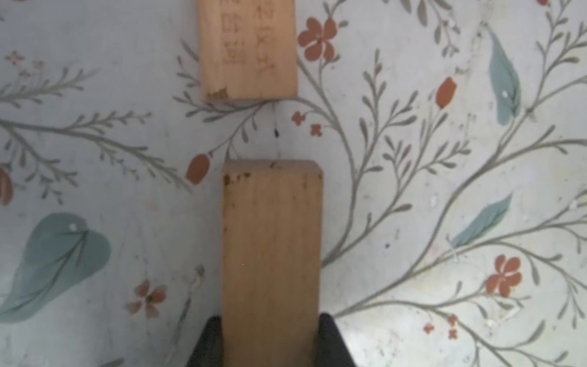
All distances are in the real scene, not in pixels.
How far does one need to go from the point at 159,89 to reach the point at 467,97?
0.322ft

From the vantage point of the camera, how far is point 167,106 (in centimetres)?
8.7

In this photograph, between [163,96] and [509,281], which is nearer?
[163,96]

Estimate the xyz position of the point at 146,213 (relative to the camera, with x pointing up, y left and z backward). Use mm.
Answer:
(-7, 41, -91)

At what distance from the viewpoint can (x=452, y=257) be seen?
0.12 m

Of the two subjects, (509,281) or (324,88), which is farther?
(509,281)

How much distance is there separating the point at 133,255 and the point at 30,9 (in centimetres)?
6.4

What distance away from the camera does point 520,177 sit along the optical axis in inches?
5.00

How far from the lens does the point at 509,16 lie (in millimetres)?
114

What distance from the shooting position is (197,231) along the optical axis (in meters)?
0.10

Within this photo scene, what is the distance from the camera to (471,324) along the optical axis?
5.18 inches

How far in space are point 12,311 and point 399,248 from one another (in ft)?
0.37

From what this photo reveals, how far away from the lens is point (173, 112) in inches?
3.46

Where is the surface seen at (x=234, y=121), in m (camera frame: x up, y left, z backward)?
(0.017, 0.017, -0.093)

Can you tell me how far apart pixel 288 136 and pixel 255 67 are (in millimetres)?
26

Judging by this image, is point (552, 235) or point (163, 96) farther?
point (552, 235)

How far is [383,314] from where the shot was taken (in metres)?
0.12
